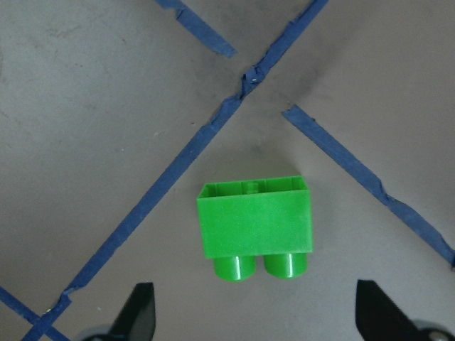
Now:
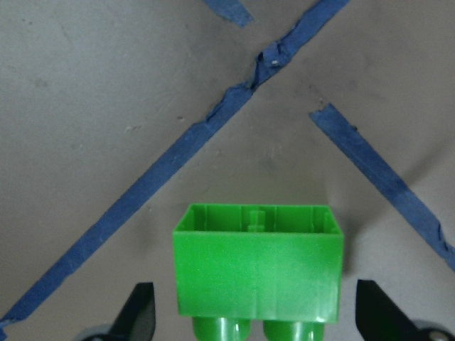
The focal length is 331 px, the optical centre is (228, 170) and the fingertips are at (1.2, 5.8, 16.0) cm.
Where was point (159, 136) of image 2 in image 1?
[178, 137]
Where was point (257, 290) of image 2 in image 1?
[257, 233]
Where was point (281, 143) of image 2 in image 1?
[264, 135]
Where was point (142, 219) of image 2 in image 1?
[171, 198]
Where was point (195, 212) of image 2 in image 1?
[208, 189]
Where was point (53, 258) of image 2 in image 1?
[105, 236]
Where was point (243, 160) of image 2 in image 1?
[239, 149]
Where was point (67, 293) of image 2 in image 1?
[117, 261]
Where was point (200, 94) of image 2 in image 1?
[205, 106]
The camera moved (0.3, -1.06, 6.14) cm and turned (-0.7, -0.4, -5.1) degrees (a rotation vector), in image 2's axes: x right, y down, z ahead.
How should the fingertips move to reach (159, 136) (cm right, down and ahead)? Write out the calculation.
Same point in image 1: (178, 137)
Lens distortion: small
Without the rotation = (178, 137) rotated by (0.7, 0.4, 5.1) degrees = (184, 129)
Shift in x = 184 - 159 = 25 px
Pixels from centre = 184 - 228 = -44 px
Depth = (focal length * move right - pixels from centre * move ahead) / shift = (331 * 0.3 - (-44) * 6.14) / 25 = (99.3 - (-270.16)) / 25 = 369.46 / 25 = 14.8 cm
Right of the camera = (x - centre x) * depth / focal length = (159 - 228) * 14.8 / 331 = -3.1 cm
Down from the camera = (y - centre y) * depth / focal length = (136 - 170) * 14.8 / 331 = -1.5 cm
Offset = (right, down, depth) - fingertips = (-3.1, -1.5, 14.8) - (1.2, 5.8, 16.0) = (-4.3, -7.3, -1.2) cm
Is that point where the fingertips would close? no
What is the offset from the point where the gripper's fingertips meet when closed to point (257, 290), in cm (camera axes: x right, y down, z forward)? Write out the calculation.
Same point in image 1: (257, 233)
Lens distortion: small
Without the rotation = (257, 233) rotated by (0.7, 0.4, 5.1) degrees = (254, 231)
Shift in y = 231 - 290 = -59 px
Pixels from centre = 231 - 170 = 61 px
Depth = (focal length * move down - pixels from centre * move ahead) / shift = (331 * (-1.06) - 61 * 6.14) / (-59) = (-350.86 - 374.54) / (-59) = -725.4 / (-59) = 12.3 cm
Right of the camera = (x - centre x) * depth / focal length = (257 - 228) * 12.3 / 331 = 1.1 cm
Down from the camera = (y - centre y) * depth / focal length = (290 - 170) * 12.3 / 331 = 4.5 cm
Offset = (right, down, depth) - fingertips = (1.1, 4.5, 12.3) - (1.2, 5.8, 16.0) = (-0.1, -1.3, -3.7) cm
Is that point where the fingertips would close? maybe
